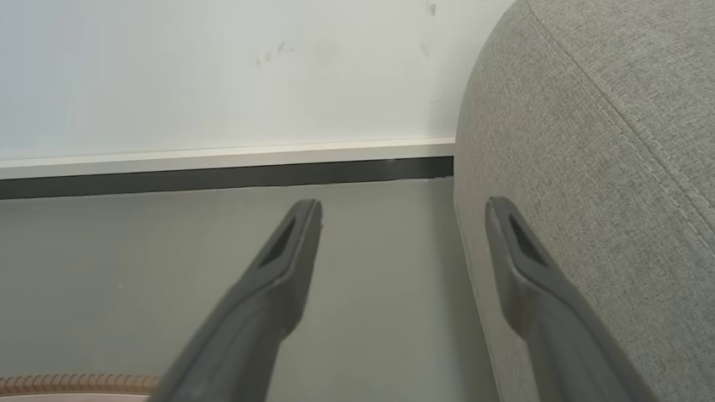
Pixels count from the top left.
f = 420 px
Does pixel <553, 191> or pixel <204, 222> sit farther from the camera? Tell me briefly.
Of pixel <553, 191> and pixel <204, 222>, the one sitting further away is pixel <204, 222>.
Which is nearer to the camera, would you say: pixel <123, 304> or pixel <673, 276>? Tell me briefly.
Between pixel <123, 304> and pixel <673, 276>, the lens is nearest to pixel <673, 276>.
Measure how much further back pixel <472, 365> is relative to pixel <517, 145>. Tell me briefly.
From the viewpoint, pixel <472, 365> is farther than pixel <517, 145> by approximately 16.5 cm.
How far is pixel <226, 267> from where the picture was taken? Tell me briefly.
The distance between the lens and pixel <226, 267> is 52.8 cm.
